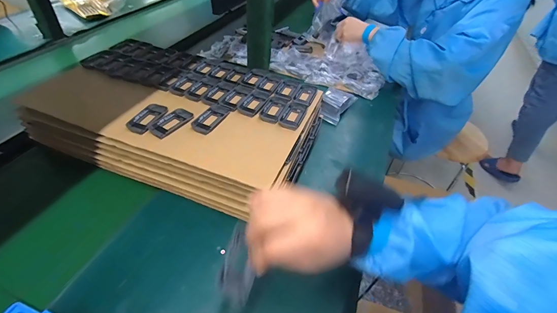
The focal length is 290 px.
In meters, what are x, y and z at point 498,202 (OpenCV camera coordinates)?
(0.277, 0.058, 0.367)

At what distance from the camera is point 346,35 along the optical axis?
2.680 feet

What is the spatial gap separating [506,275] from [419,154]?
80.9cm

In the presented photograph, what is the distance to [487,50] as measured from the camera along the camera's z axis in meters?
0.670

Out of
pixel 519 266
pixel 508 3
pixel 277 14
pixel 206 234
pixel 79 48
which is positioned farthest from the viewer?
pixel 277 14

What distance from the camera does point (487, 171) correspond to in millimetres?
1515

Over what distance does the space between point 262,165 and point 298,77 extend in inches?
17.04

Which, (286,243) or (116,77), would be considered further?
(116,77)

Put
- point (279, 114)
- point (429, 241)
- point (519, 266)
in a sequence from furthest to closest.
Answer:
point (279, 114)
point (429, 241)
point (519, 266)

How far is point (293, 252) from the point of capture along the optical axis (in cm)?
27.9

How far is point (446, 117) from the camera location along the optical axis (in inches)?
35.61

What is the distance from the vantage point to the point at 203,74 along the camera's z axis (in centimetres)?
61.9

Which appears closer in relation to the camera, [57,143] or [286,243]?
[286,243]

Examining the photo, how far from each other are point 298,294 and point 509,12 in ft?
2.482

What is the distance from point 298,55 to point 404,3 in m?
0.407

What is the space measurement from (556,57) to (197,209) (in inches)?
63.64

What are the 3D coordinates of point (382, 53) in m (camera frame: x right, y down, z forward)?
(0.264, -0.265, 0.740)

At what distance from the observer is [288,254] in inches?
10.94

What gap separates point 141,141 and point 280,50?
577mm

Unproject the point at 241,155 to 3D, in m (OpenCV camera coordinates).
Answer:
(-0.058, -0.001, 0.450)

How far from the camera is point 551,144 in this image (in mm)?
1450

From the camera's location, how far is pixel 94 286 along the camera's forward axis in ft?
1.250

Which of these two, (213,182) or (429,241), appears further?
(213,182)
